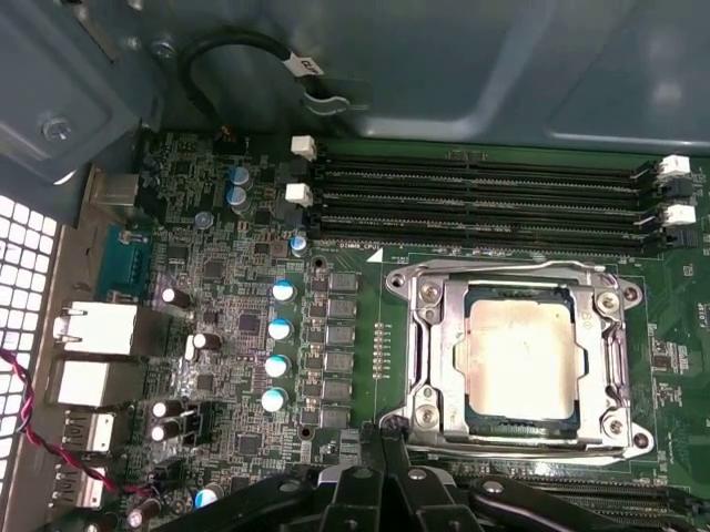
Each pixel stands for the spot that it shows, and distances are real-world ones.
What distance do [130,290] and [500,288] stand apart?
0.148m

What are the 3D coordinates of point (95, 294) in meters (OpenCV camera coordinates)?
(-0.098, 0.008, 0.166)

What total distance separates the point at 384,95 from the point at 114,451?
0.547ft

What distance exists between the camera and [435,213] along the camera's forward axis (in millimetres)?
184

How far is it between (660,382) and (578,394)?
0.123 ft

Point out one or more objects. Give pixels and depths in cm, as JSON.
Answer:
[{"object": "green motherboard", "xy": [233, 331], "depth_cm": 17.6}, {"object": "cpu", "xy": [523, 357], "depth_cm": 16.5}]

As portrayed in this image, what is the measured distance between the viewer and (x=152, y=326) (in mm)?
164

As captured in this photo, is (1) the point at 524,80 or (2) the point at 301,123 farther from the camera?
(2) the point at 301,123

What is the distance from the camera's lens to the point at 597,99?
0.525ft

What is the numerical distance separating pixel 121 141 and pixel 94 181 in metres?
0.025

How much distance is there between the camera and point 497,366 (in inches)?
6.49

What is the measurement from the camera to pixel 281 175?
0.189 metres

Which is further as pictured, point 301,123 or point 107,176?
point 301,123

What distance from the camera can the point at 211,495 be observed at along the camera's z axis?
0.162m

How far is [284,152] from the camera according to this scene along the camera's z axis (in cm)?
19.3

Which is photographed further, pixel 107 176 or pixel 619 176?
pixel 619 176

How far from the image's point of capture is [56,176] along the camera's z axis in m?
0.138

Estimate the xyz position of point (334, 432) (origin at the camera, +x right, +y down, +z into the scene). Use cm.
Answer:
(-0.7, 6.1, 16.8)
